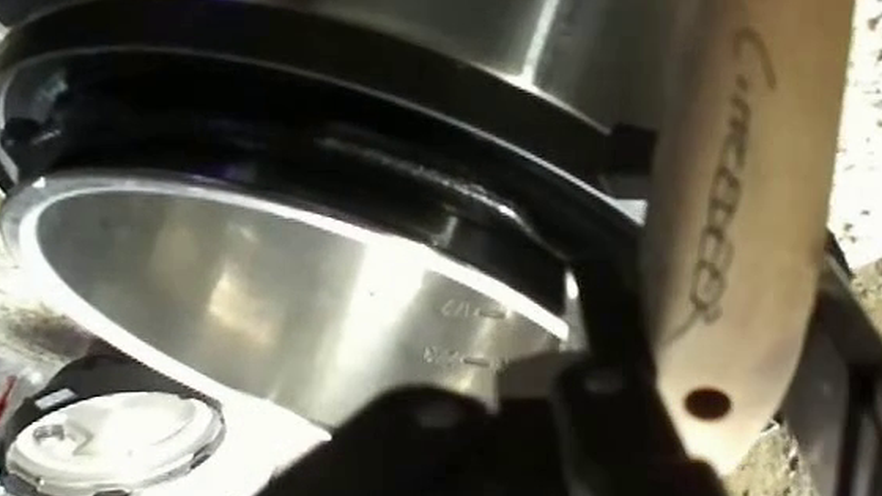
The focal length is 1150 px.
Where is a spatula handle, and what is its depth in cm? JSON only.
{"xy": [774, 66], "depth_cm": 14.5}
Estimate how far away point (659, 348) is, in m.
0.147
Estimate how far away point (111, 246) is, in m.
0.355
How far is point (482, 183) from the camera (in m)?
0.253
